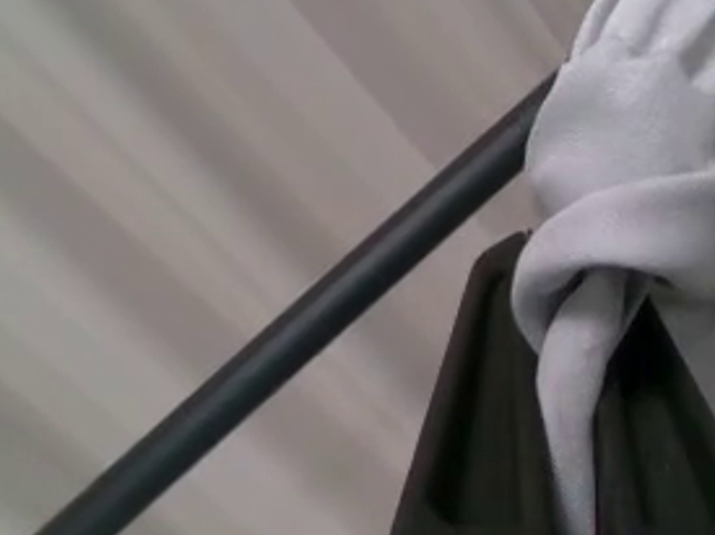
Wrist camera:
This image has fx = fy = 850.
> please estimate depth for point (27, 245)
I need it in mm. Format: JSON
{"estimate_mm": 934}
> Distance of point (243, 284) from the lens, in mm? Format: JSON
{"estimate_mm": 983}
> Tell me the distance from the camera to point (318, 172). I need it in mm. Format: JSON
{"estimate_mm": 986}
> Say the depth of point (461, 6). I need it in mm. Format: JSON
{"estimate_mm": 1005}
> Is point (326, 190) more distant from the camera than 2000mm? Format: JSON
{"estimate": false}
> Checking: how far is point (357, 214) from my camera right now, in mm? Format: JSON
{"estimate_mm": 1003}
